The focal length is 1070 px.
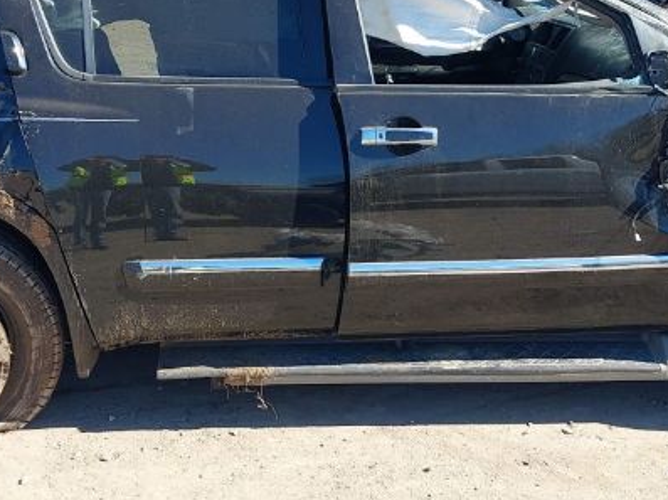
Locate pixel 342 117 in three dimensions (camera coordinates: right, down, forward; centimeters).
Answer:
(3, -44, 350)

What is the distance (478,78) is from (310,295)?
1518 mm

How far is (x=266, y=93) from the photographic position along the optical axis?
350 centimetres

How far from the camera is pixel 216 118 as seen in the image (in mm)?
3469

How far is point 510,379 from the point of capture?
12.2ft

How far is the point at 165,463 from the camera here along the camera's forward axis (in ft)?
12.0

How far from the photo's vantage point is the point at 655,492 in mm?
3573

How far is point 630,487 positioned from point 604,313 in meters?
0.58

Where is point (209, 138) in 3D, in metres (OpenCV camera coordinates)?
(-0.40, -0.36, 3.46)

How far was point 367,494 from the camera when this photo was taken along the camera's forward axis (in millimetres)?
3516

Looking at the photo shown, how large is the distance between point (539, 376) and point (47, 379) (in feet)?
5.52

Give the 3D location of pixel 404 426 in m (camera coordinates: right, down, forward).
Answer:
(0.25, 0.63, 3.94)

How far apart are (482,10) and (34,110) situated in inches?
80.9

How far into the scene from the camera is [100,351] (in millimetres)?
3745

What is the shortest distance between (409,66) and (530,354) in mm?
1453

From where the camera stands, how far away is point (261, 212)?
3.51 metres

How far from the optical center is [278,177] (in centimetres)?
348

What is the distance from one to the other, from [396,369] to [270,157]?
0.84m
